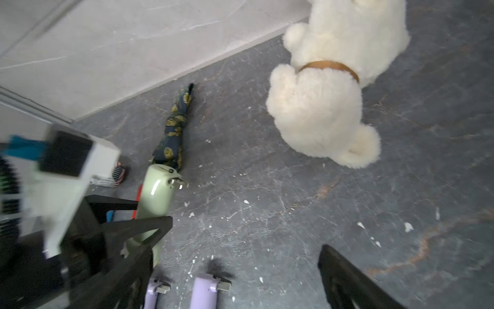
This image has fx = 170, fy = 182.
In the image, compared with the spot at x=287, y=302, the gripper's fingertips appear higher.
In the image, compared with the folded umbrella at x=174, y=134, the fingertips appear lower.
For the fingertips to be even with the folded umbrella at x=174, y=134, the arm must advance 0.288 metres.
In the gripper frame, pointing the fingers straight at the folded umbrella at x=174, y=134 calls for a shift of 0.140 metres to the left and 0.041 metres down.
